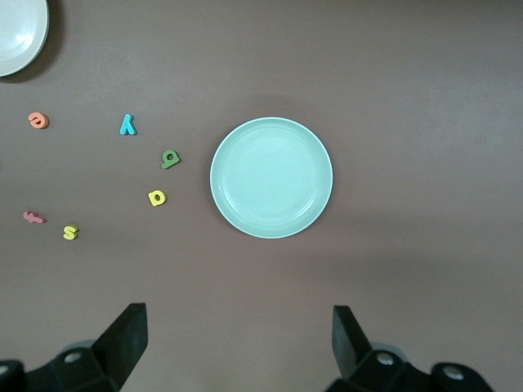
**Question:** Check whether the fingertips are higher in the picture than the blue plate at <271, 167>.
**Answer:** No.

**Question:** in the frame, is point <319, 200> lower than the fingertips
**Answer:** No.

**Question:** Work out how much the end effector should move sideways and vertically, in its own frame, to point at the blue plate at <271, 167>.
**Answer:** Shift 2.8 cm to the right and 6.6 cm up.

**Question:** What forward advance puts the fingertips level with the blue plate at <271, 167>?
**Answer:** Close to 37.6 cm.

